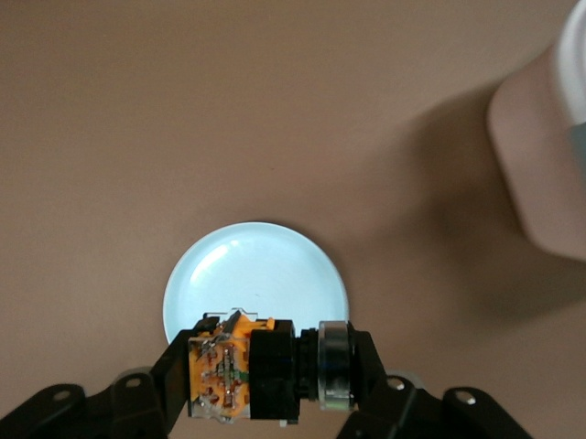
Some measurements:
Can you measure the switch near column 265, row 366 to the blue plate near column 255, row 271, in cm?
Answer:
23.9cm
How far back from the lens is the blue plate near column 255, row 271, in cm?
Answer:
36.8cm
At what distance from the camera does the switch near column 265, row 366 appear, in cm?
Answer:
13.1cm
